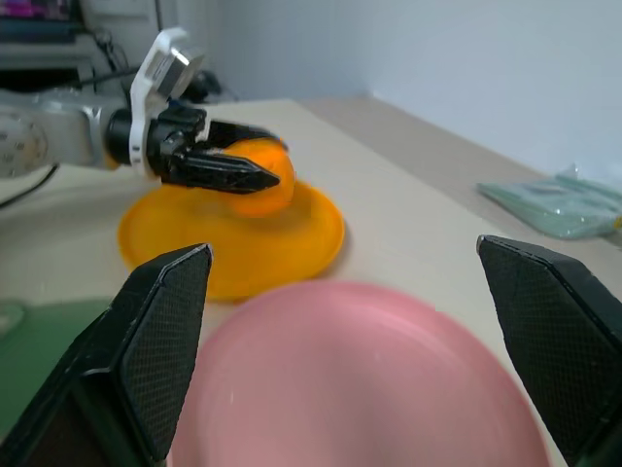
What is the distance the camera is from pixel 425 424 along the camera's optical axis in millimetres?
215

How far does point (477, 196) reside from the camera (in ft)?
1.53

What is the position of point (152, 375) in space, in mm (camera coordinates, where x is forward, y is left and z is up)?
(65, 26, -24)

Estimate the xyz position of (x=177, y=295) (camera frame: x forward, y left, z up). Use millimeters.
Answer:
(77, 26, -13)

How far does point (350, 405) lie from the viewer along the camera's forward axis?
223 mm

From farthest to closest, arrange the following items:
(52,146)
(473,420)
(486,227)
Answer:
1. (486,227)
2. (52,146)
3. (473,420)

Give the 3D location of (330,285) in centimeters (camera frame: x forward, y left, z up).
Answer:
(28.7, -1.8, -3.9)

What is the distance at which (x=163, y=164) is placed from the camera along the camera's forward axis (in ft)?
0.98

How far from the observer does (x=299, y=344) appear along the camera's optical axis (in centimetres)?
25.4

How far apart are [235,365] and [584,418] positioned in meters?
0.20

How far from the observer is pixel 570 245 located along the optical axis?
38.7 centimetres

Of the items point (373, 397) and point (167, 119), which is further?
point (167, 119)

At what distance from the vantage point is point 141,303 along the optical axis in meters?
0.07

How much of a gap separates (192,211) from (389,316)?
0.21 m

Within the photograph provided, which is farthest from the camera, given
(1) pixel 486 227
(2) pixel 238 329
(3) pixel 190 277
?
(1) pixel 486 227

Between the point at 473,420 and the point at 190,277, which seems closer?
the point at 190,277

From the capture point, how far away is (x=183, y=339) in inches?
3.09

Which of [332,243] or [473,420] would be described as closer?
[473,420]

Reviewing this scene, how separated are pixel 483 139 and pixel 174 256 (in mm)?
610

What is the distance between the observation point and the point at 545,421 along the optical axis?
72 millimetres

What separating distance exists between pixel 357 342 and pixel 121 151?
0.774 feet

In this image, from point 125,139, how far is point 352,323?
0.23m

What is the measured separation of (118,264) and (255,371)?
15.8cm
